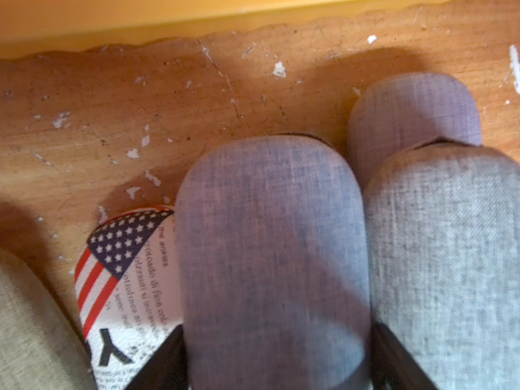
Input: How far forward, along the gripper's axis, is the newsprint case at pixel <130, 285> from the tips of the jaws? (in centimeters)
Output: Around 1.7 cm.
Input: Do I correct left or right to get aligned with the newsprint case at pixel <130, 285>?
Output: Left.
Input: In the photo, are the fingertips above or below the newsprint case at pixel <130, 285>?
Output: Below.
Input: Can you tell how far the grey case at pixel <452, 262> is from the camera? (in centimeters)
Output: Around 8.4 cm.
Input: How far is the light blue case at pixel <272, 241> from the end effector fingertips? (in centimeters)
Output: Around 3.9 cm.
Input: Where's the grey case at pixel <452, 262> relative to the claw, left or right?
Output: Right.
